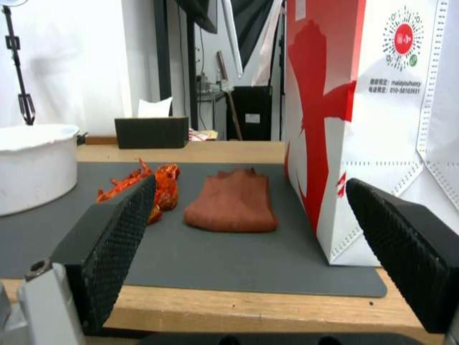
Q1. how wide would u say the round red logo is
Give it in cm.
A1. 1.8 cm

Q2. Need depth of the round red logo from the camera. Give it in cm.
A2. 22.6 cm

Q3. From the camera's point of view, which is nearer: the bag or the towel?
A3. the bag

